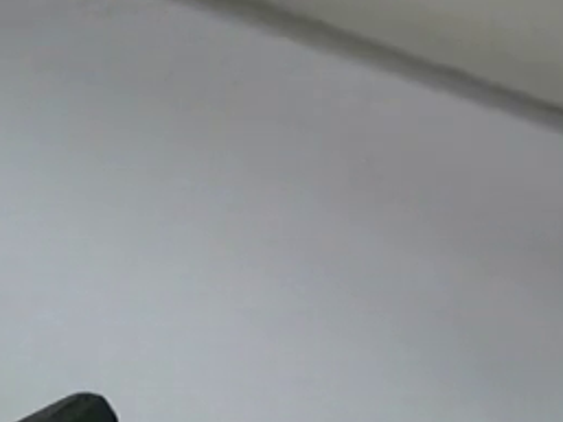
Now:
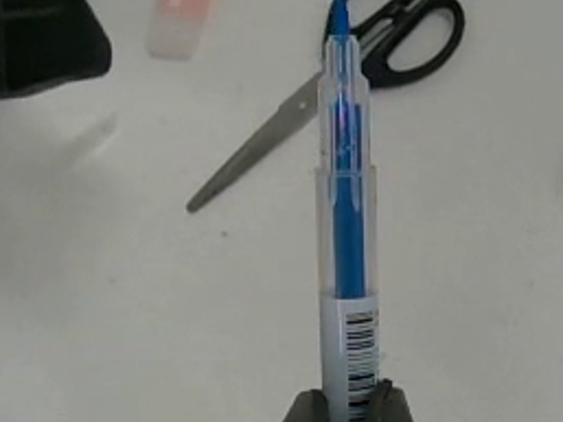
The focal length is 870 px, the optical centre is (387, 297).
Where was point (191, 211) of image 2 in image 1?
out of view
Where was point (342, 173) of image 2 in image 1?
moved
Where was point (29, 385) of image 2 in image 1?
out of view
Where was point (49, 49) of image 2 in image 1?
out of view
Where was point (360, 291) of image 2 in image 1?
moved
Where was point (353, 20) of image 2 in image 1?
out of view
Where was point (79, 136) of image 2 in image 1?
out of view
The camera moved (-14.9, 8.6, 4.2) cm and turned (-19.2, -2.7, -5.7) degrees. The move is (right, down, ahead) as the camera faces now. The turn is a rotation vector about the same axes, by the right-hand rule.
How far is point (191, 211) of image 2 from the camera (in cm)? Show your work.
Match in image 1: out of view, so can't triangulate
Depth ≈ 40.0 cm
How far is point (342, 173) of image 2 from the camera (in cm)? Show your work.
Match in image 1: it moved, so can't triangulate
Depth ≈ 13.6 cm
